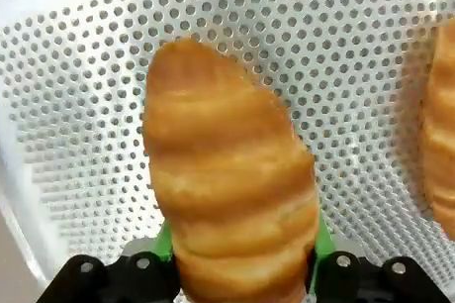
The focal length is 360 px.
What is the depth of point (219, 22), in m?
0.17
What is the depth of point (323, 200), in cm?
21.0
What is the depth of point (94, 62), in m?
0.18
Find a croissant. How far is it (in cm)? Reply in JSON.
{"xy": [230, 167], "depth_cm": 10.1}
